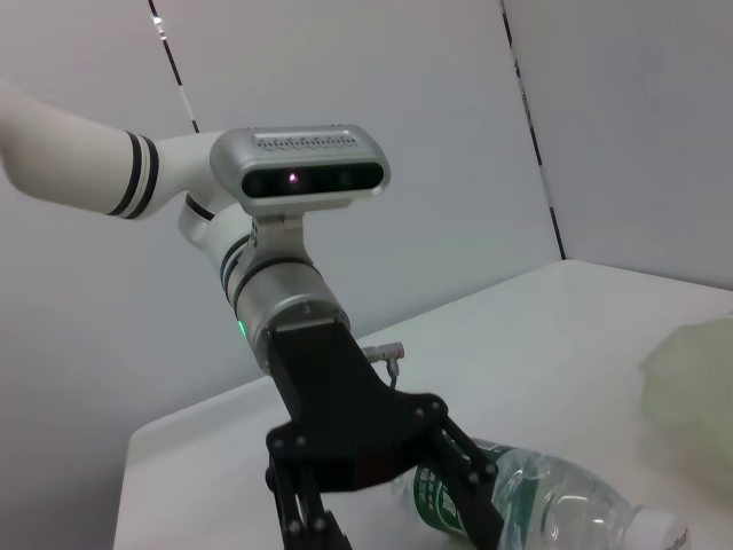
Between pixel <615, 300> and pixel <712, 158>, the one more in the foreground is pixel <712, 158>.
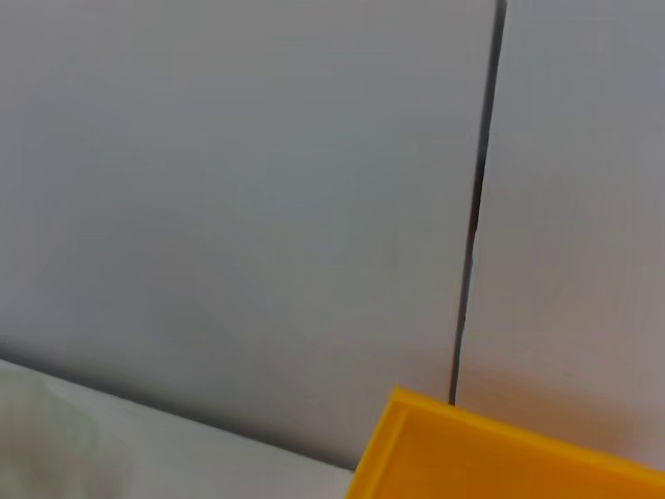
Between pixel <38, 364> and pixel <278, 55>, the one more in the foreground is pixel <278, 55>.
